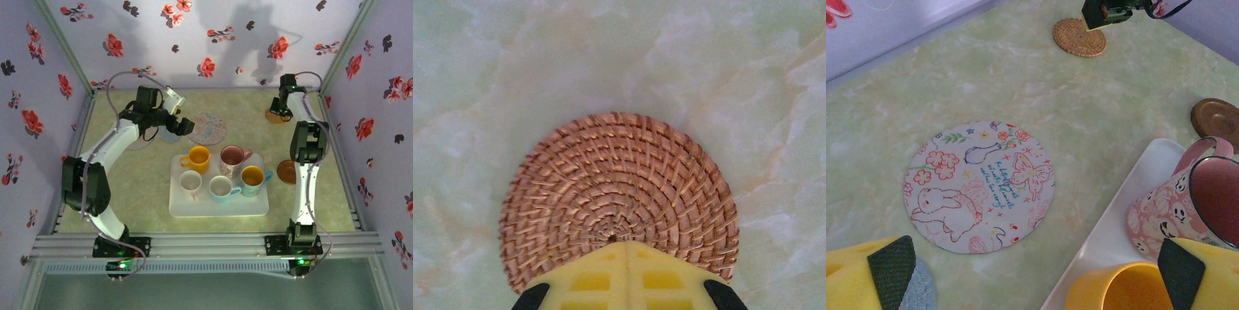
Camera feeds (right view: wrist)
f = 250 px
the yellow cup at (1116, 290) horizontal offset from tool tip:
right: 8.7 cm
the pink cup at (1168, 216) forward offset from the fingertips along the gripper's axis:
11.3 cm
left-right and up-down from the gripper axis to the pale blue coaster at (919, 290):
left: 11.3 cm, down: 16.4 cm
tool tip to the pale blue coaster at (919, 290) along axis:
7.9 cm
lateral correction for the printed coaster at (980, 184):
left: 6.9 cm
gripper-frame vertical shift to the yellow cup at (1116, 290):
down: 18.5 cm
